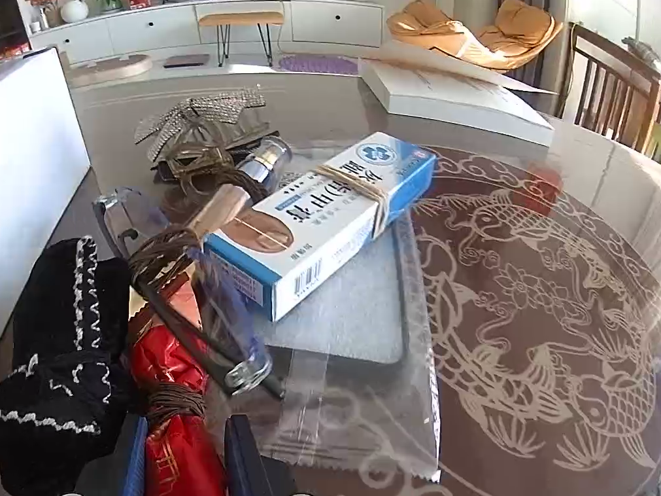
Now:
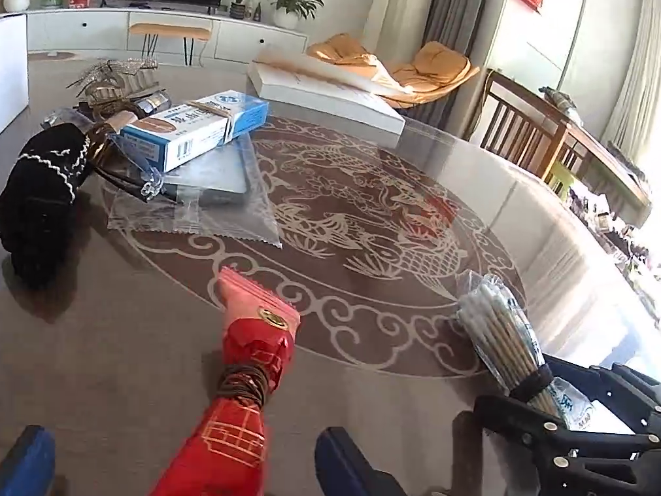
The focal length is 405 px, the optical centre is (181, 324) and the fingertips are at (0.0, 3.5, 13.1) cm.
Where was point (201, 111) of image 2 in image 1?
[337, 187]
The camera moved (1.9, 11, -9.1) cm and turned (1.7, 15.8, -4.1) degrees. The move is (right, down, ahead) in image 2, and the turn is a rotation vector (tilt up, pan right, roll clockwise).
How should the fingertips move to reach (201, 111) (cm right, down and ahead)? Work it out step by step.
Same point in image 1: (337, 187)
Lens distortion: too large to triangulate
Depth ≈ 28.7 cm
Right of the camera ≈ 1.6 cm
Down from the camera ≈ -16.7 cm
Offset = (right, down, depth) - fingertips = (1.6, -16.7, 28.7) - (0.0, 3.5, 13.1) = (1.6, -20.2, 15.6) cm
If I closed now, would that point be between the fingertips? no
